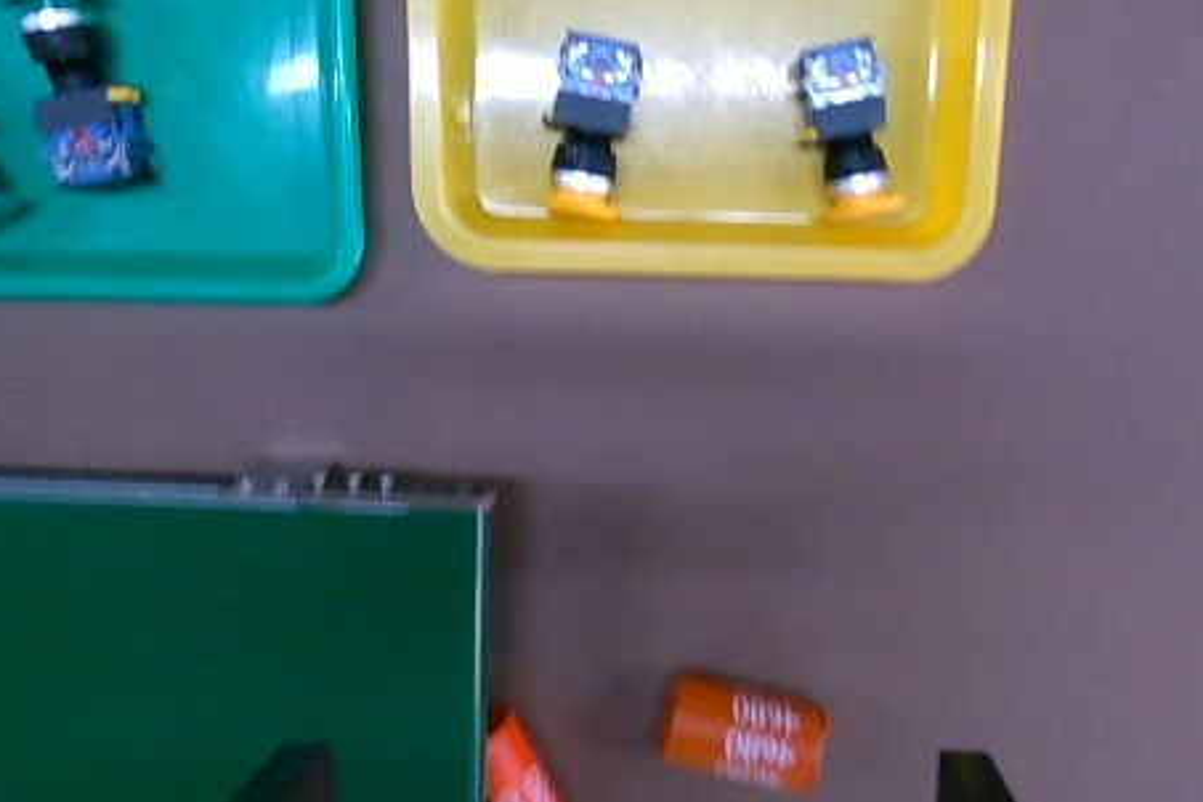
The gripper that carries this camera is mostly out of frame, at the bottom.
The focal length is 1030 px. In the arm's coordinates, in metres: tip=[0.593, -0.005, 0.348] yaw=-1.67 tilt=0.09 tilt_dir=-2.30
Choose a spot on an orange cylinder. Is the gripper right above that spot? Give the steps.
Orange cylinder: at (744, 731)
Spot straight below the gripper: (635, 406)
Offset right in the image: about 0.051 m
Offset up in the image: about -0.159 m
Image right, in the arm's axes = (cos(yaw), sin(yaw)) = (cos(-1.67), sin(-1.67)) = (-0.099, -0.995)
Image up, in the arm's axes = (-sin(yaw), cos(yaw)) = (0.995, -0.099)
Move = offset right * image right + offset up * image up = 0.051 * (-0.099, -0.995) + (-0.159) * (0.995, -0.099) = (-0.163, -0.035) m
Target = tip + move = (0.593, -0.005) + (-0.163, -0.035) = (0.430, -0.040) m
Length of the move = sqrt((-0.163)^2 + (-0.035)^2) = 0.167 m
Lined up (within 0.02 m)? 0.167 >= 0.02, so no
